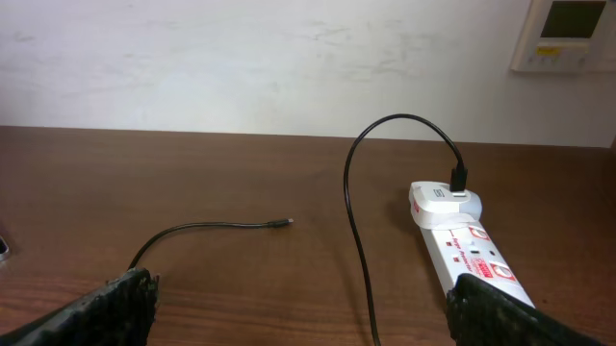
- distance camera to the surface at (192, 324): 267 millimetres
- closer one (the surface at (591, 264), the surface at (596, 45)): The surface at (591, 264)
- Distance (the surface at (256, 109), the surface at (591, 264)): 535 millimetres
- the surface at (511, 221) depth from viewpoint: 400 millimetres
